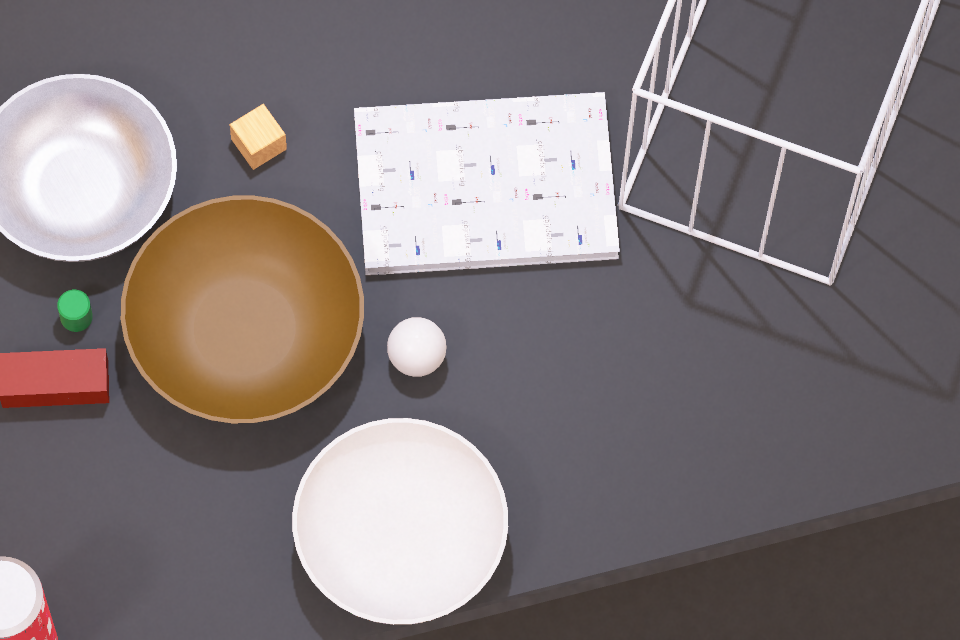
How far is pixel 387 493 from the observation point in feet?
8.80

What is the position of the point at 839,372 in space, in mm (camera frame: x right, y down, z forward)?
(243, 36, 2721)

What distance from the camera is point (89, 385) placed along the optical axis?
2.68 m

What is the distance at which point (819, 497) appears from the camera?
2.69 metres

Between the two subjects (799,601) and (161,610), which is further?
(799,601)

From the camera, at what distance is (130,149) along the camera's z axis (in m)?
2.76

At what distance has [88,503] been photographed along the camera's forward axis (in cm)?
268.1

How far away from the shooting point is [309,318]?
272.4 cm

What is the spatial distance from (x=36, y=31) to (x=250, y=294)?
0.25 m

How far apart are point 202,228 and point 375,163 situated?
0.423ft

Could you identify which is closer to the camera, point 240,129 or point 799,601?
point 240,129

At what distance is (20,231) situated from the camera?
273.0 cm

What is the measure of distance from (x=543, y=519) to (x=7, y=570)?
14.75 inches

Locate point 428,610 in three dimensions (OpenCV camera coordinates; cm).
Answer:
(-3.4, 19.1, 264.0)

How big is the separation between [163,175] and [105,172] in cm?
4.6

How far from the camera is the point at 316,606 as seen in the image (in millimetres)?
2659

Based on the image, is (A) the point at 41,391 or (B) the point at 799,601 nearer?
(A) the point at 41,391

